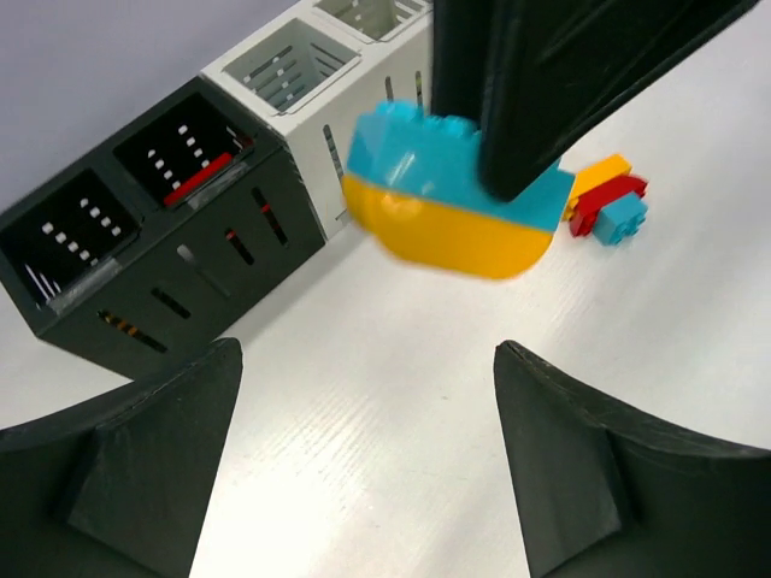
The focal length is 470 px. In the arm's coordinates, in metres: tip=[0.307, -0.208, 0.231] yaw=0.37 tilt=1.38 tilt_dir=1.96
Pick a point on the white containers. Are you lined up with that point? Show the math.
White containers: at (315, 62)
Spot straight below the gripper: (406, 461)
Gap right in the picture ≈ -0.063 m
Gap up in the picture ≈ 0.300 m
Picture right, in the arm's axes = (cos(yaw), sin(yaw)) = (cos(0.37), sin(0.37)) = (0.932, 0.362)
Picture up, in the arm's axes = (-sin(yaw), cos(yaw)) = (-0.362, 0.932)
Move = gap right * picture right + gap up * picture up = -0.063 * (0.932, 0.362) + 0.300 * (-0.362, 0.932) = (-0.167, 0.257) m
New position = tip + move = (0.307, -0.208) + (-0.167, 0.257) = (0.140, 0.049) m
Distance to move = sqrt((-0.167)^2 + 0.257^2) = 0.306 m
Lined up (within 0.02 m)? 0.306 >= 0.02, so no
